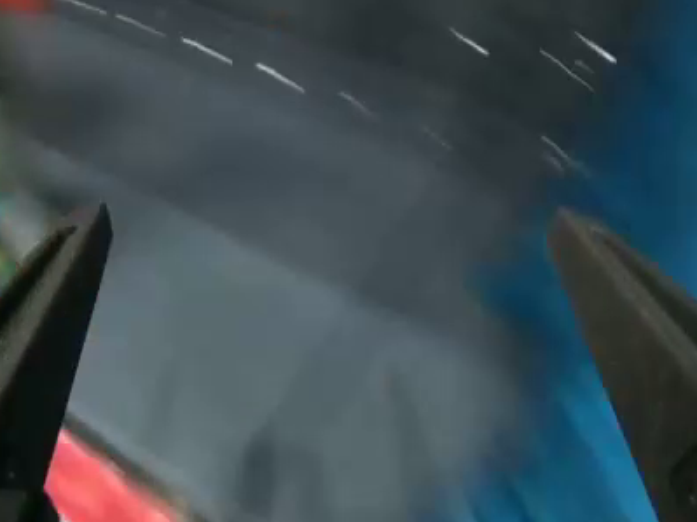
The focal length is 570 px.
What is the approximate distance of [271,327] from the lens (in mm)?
307

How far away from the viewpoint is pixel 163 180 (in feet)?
1.227

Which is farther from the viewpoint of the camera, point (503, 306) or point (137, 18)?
point (137, 18)

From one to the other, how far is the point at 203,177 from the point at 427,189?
0.160 meters

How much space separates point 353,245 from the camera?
36.6 cm

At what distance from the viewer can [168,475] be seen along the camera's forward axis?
0.241m

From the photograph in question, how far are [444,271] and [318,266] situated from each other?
8.0cm

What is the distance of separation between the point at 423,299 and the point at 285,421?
0.383 ft

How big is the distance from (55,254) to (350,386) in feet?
0.681

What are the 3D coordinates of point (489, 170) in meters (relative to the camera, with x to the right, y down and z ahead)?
(0.101, -0.066, 0.420)

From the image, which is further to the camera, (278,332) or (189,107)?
(189,107)

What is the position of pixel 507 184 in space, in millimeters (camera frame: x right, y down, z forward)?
(113, -55, 420)

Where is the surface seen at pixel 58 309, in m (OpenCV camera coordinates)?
(-0.048, 0.008, 0.091)

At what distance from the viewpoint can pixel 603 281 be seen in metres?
0.108

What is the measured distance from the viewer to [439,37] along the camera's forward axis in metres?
0.373

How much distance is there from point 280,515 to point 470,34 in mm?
298

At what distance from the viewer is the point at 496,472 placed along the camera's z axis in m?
0.245

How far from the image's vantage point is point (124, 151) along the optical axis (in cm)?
38.9

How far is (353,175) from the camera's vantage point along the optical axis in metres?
0.417

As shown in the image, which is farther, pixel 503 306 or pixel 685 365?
pixel 503 306

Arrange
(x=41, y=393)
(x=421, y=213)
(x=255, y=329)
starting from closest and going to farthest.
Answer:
1. (x=41, y=393)
2. (x=255, y=329)
3. (x=421, y=213)

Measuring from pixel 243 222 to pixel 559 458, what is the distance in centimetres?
22.5

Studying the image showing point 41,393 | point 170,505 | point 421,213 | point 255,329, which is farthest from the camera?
point 421,213
